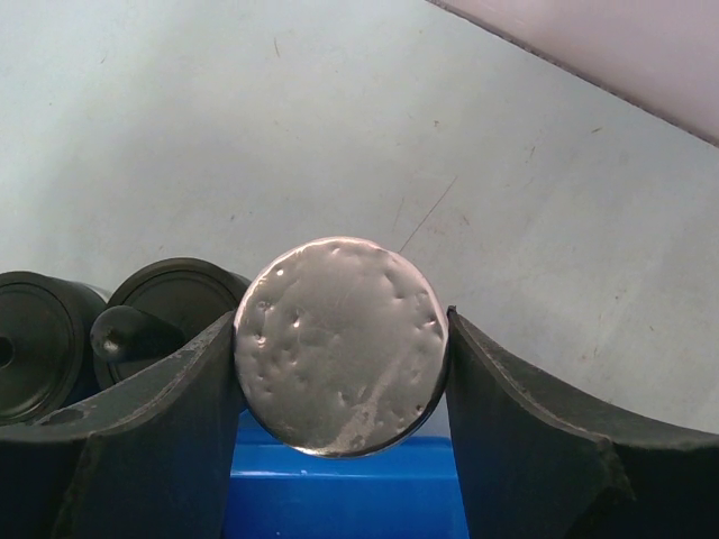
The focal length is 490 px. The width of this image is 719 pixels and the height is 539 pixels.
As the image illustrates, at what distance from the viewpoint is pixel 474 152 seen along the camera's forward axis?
0.290 metres

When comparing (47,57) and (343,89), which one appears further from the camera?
(47,57)

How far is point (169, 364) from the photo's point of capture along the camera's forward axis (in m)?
0.099

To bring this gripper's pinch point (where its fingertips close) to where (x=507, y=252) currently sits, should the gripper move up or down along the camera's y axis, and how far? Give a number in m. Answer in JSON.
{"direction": "up", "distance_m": 0.027}

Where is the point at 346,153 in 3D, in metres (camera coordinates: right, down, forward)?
(-0.008, -0.071, 0.297)

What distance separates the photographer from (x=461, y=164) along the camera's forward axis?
289 mm

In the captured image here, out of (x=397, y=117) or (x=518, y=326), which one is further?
(x=397, y=117)

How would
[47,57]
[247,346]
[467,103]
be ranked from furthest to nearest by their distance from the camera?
[47,57]
[467,103]
[247,346]

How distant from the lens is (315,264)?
12.9 cm

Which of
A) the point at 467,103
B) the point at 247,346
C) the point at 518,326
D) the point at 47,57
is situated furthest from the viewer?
the point at 47,57

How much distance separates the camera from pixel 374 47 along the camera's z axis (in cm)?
31.0

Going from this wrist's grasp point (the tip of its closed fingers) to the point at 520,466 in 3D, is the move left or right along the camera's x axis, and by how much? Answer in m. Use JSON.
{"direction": "right", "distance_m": 0.032}

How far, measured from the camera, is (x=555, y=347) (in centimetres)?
26.2

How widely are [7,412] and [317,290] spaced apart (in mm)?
130

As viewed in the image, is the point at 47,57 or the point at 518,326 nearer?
the point at 518,326

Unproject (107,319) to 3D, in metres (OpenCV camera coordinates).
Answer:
(-0.070, 0.014, 0.132)

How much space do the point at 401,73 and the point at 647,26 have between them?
0.134 m

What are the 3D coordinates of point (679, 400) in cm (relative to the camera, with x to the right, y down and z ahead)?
(16.5, 6.8, 25.1)

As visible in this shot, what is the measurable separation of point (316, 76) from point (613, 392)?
0.254 meters

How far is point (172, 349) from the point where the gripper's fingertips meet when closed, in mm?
58

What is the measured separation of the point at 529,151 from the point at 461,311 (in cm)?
10.4

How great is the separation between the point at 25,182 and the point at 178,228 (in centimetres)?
11.5

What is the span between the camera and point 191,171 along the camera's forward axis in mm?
303

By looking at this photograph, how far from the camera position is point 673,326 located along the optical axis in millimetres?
259

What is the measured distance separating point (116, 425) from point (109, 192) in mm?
280

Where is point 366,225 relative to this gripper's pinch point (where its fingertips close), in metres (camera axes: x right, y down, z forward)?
(0.009, -0.043, 0.137)

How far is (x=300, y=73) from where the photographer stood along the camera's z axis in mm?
311
